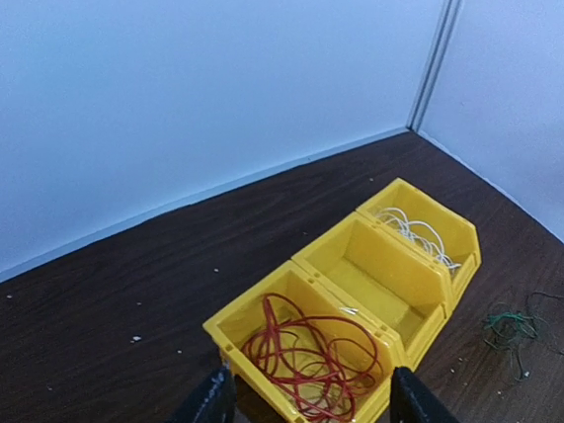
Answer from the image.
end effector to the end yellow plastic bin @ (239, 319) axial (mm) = 177
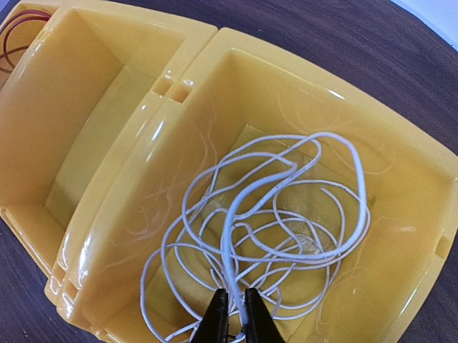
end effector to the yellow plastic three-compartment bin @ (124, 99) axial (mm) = 119
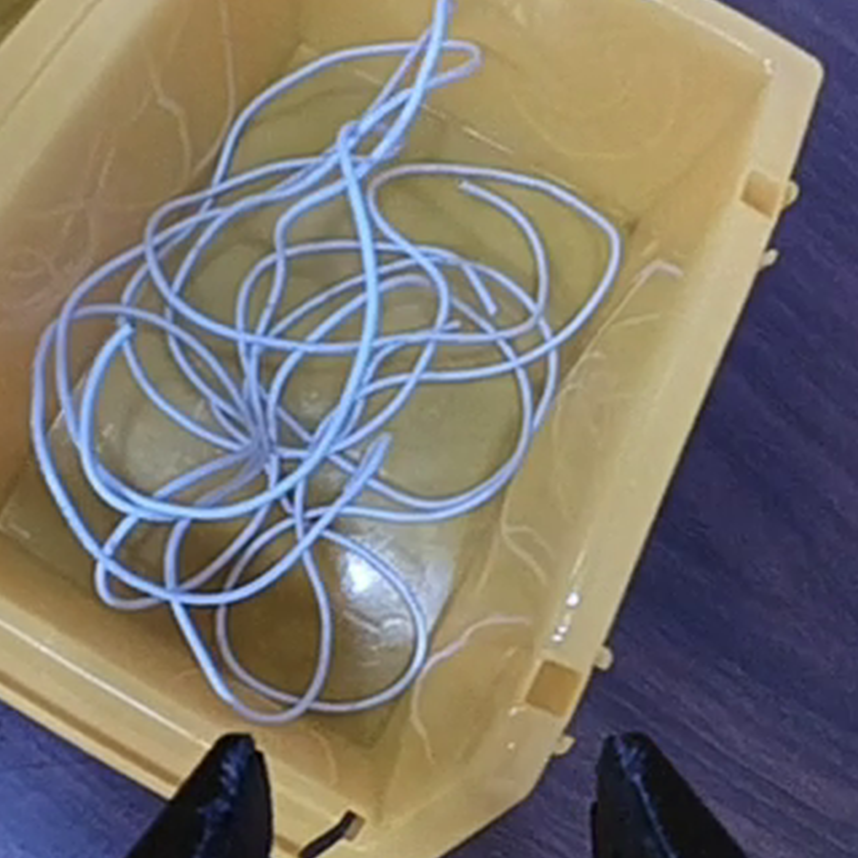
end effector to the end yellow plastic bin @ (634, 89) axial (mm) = 116
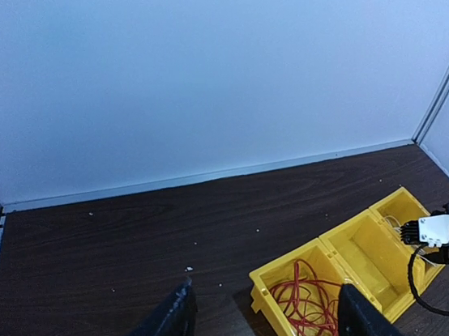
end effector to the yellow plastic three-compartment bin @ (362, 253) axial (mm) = 284
